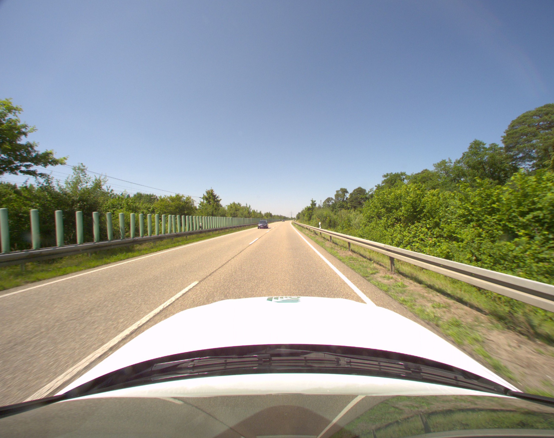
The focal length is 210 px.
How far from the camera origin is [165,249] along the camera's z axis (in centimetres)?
1120

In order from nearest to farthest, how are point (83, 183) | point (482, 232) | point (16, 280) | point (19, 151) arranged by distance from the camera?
point (16, 280) < point (482, 232) < point (19, 151) < point (83, 183)

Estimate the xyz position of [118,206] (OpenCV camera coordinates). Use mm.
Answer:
(-15444, -1055, 19736)

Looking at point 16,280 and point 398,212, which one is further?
point 398,212

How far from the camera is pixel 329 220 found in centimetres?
3560

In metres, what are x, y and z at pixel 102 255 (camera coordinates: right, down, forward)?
(-7.30, 1.54, 8.49)

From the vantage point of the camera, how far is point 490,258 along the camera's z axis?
232 inches

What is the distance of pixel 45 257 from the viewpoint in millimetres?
6285

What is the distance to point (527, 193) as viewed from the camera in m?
5.54

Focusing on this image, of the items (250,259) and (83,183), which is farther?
(83,183)

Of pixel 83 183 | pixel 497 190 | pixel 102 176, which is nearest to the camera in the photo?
pixel 497 190

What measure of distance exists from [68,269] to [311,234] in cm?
1784

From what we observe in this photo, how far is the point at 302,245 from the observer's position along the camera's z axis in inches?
485

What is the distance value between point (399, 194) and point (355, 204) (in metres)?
70.4

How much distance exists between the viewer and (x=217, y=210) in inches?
1391

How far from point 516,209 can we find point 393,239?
5.32m

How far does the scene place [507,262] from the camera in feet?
17.5

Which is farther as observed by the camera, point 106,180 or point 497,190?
point 106,180

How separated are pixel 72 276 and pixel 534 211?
12.5 meters

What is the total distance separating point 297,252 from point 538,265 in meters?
7.08

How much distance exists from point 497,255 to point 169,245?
1380 centimetres

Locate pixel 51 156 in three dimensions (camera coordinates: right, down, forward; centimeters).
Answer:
(-985, -259, 891)

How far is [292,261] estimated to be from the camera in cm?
763
